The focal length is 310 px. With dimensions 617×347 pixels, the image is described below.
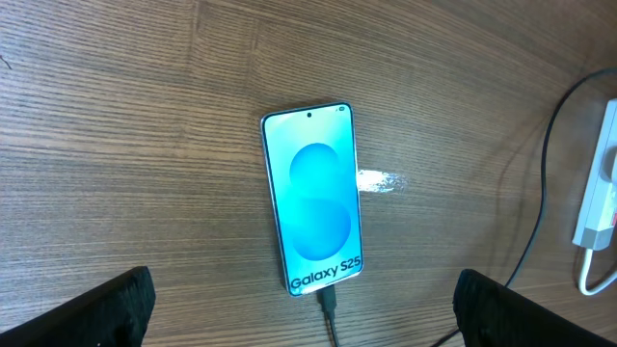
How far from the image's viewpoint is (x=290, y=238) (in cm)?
23.2

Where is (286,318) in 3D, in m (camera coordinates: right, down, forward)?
(-0.018, 0.120, 0.259)

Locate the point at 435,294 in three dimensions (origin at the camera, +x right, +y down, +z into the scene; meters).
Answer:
(0.136, 0.129, 0.335)

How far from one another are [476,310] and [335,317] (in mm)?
219

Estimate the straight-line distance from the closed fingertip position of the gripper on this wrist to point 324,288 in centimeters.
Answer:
18.0

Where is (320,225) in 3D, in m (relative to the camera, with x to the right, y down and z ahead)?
(0.009, 0.039, 0.241)

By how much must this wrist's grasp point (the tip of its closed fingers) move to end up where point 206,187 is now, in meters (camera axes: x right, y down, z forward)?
(-0.067, -0.025, 0.112)

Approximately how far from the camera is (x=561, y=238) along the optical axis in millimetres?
428

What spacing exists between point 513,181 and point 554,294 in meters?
0.238

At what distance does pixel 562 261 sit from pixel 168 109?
0.542 metres

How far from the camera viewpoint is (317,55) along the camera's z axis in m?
0.220

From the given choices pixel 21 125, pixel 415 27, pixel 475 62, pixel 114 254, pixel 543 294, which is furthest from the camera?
pixel 543 294

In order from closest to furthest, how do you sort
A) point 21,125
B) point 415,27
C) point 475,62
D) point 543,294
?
point 21,125
point 415,27
point 475,62
point 543,294

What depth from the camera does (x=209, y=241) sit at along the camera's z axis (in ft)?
0.710

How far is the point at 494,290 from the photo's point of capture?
0.077m

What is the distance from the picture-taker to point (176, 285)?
213 millimetres

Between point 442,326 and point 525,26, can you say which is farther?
point 442,326

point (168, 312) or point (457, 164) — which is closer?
point (168, 312)

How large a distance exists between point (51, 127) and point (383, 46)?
0.729 ft

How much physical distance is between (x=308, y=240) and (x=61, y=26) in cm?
19.6

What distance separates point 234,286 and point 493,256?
0.998 ft

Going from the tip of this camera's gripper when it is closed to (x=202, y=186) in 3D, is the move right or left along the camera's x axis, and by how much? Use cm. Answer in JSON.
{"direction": "left", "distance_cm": 6.9}

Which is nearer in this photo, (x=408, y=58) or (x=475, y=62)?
(x=408, y=58)

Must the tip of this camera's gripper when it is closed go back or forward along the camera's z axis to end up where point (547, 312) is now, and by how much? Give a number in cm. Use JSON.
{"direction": "back", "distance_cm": 2.9}

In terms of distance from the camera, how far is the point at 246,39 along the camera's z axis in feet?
0.650

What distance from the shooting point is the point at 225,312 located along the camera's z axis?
23.4 centimetres

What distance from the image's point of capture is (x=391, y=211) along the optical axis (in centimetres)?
28.2
